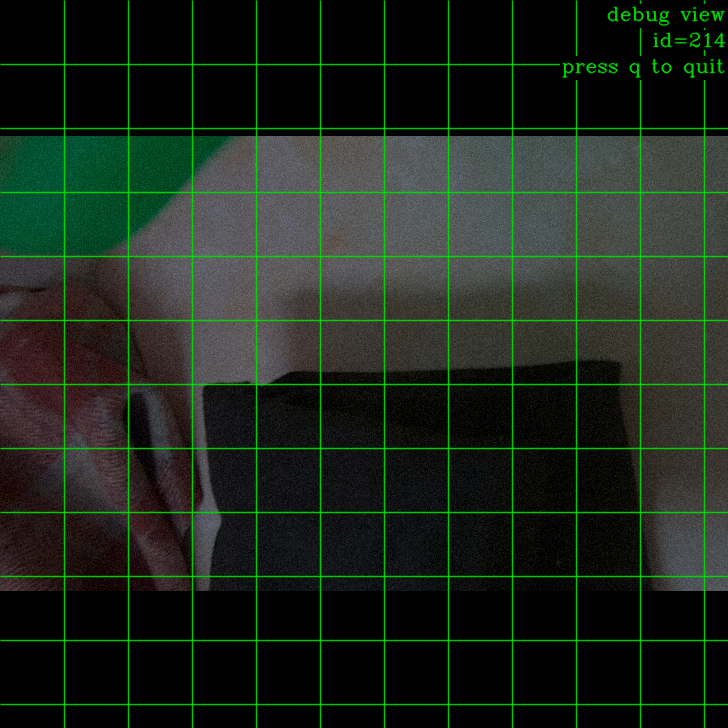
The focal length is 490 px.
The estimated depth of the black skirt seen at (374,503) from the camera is 11.6cm.
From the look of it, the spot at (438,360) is 14.8cm from the camera.
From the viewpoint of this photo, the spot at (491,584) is 9.2cm away.
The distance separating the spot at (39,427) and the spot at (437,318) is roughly 20.5cm.
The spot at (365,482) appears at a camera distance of 11.7cm.
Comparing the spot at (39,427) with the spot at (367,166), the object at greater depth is the spot at (39,427).
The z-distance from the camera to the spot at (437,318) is 14.7cm.
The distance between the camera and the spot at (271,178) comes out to 19.5cm.
